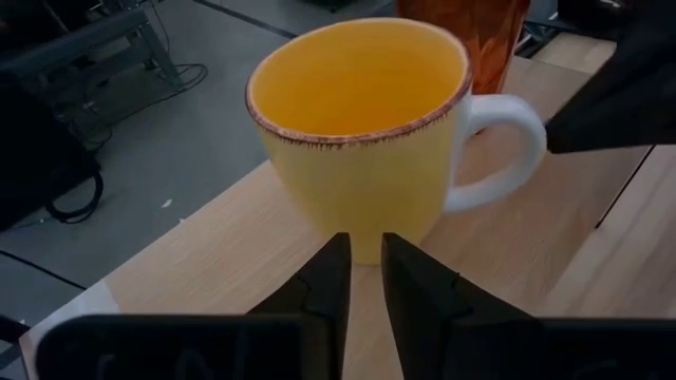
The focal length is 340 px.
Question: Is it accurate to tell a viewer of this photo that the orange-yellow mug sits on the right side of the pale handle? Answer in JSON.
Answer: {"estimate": "no"}

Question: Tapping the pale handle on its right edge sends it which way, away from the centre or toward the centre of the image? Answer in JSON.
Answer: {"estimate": "toward the centre"}

